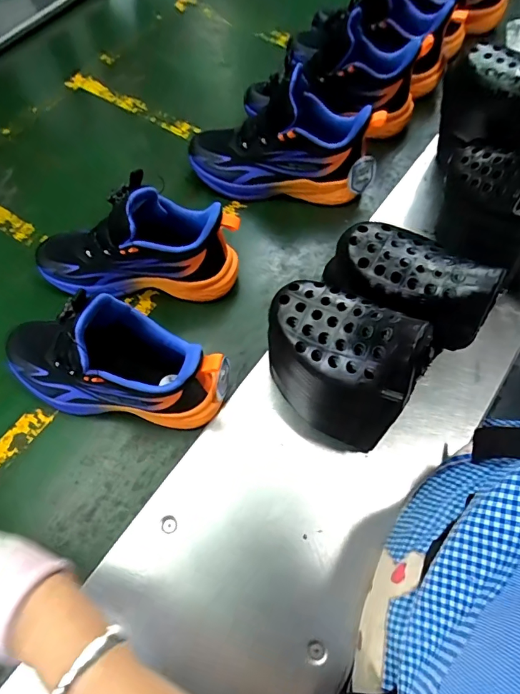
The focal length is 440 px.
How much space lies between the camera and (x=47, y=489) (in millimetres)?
464

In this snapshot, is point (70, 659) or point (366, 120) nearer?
point (70, 659)

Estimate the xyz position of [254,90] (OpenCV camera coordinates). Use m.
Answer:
(-0.010, -0.402, 0.719)

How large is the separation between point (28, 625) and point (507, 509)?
0.30 meters

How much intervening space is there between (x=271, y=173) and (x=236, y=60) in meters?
0.50

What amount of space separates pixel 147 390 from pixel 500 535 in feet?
1.02

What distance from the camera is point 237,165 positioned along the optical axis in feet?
2.10

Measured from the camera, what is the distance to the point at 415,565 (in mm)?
341

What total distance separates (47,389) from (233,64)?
84.0 cm

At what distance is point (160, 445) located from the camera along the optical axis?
481 millimetres

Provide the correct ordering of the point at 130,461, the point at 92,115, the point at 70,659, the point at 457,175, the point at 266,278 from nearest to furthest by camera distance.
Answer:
1. the point at 70,659
2. the point at 130,461
3. the point at 457,175
4. the point at 266,278
5. the point at 92,115

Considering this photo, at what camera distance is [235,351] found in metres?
0.55

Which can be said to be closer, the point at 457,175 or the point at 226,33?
the point at 457,175

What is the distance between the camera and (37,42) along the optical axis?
106.5 centimetres

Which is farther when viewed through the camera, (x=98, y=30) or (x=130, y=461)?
(x=98, y=30)

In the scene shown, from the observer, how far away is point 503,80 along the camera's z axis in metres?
0.51

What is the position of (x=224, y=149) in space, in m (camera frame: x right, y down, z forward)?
(-0.051, -0.279, 0.641)

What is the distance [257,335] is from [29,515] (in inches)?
12.78

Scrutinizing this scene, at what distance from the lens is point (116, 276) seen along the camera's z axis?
547 millimetres

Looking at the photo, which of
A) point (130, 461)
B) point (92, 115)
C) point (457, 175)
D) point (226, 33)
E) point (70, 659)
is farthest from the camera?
point (92, 115)

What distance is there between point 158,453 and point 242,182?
1.330 ft

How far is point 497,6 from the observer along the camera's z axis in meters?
0.88

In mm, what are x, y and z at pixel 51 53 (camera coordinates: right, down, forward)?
(-507, -708, 1095)
